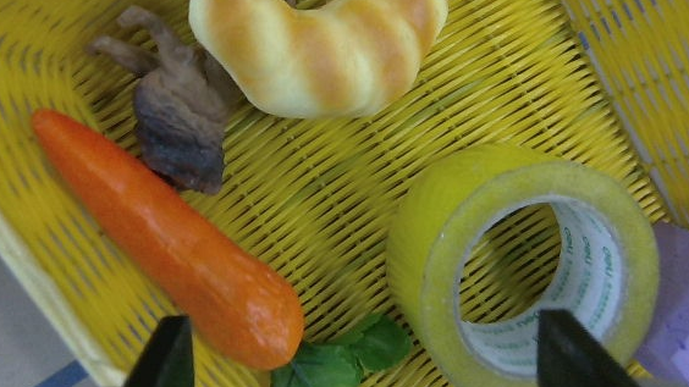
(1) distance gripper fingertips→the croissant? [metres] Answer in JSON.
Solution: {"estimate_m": 0.108}
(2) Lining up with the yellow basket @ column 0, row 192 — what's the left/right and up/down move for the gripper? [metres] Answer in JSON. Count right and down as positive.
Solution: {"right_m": -0.123, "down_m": -0.028}
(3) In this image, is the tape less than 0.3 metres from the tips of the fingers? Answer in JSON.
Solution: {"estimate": true}
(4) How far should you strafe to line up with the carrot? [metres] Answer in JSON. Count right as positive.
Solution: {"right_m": -0.072}
